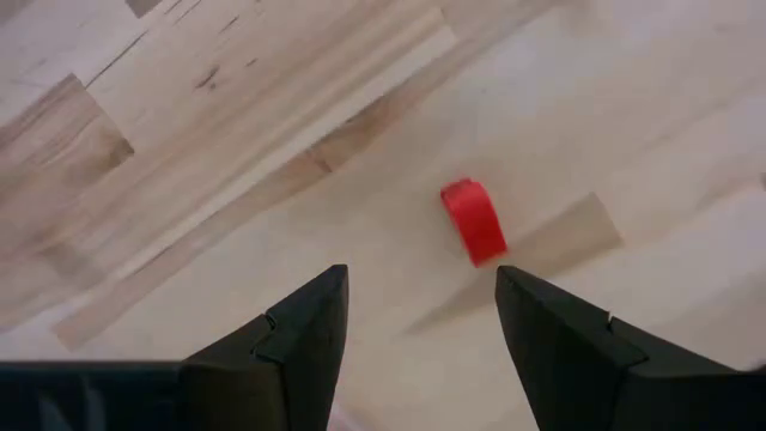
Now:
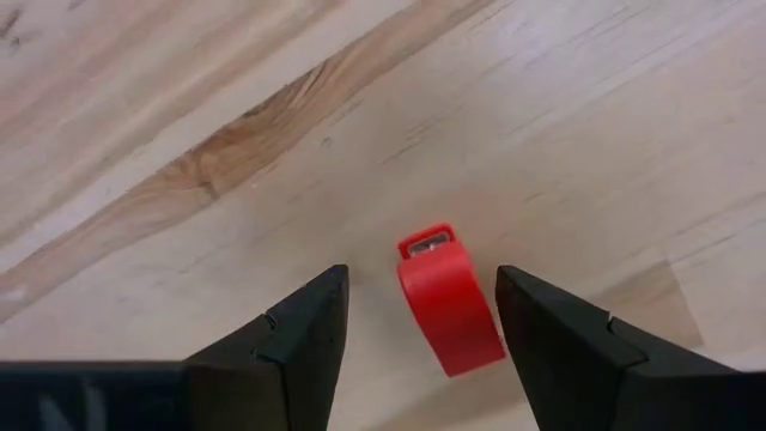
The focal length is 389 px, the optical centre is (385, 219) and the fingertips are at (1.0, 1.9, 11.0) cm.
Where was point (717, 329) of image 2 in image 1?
[633, 230]
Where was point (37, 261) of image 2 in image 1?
[212, 221]
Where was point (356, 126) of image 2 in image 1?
[415, 121]
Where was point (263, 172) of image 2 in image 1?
[359, 153]
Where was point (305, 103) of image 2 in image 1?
[384, 111]
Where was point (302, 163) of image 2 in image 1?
[382, 146]
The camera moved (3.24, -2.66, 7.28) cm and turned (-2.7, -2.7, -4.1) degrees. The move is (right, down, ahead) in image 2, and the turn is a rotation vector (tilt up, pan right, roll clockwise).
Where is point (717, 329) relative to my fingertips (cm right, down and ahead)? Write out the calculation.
Same point in image 1: (633, 230)
Lens distortion: small
Corrected for the turn = (633, 230) rotated by (2.7, 2.7, 4.1) degrees = (658, 231)
Disparity in y = 231 - 329 = -98 px
Pixels from centre = 231 - 219 = 12 px
Depth = (focal length * move down - pixels from centre * move ahead) / disparity = (389 * (-2.66) - 12 * 7.28) / (-98) = (-1034.74 - 87.36) / (-98) = -1122.1 / (-98) = 11.4 cm
Right of the camera ≈ 9.9 cm
Down from the camera ≈ 3.3 cm
Offset = (right, down, depth) - fingertips = (9.9, 3.3, 11.4) - (1.0, 1.9, 11.0) = (8.9, 1.4, 0.4) cm
Between the fingers? no
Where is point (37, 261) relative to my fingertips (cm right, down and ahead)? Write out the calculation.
Same point in image 1: (212, 221)
Lens distortion: small
Corrected for the turn = (212, 221) rotated by (2.7, 2.7, 4.1) degrees = (234, 191)
Disparity in x = 234 - 37 = 197 px
Pixels from centre = 234 - 385 = -151 px
Depth = (focal length * move right - pixels from centre * move ahead) / disparity = (389 * 3.24 - (-151) * 7.28) / 197 = (1260.36 - (-1099.28)) / 197 = 2359.64 / 197 = 12.0 cm
Right of the camera ≈ -10.9 cm
Down from the camera ≈ 1.3 cm
Offset = (right, down, depth) - fingertips = (-10.9, 1.3, 12.0) - (1.0, 1.9, 11.0) = (-11.9, -0.6, 1.0) cm
Between the fingers? no
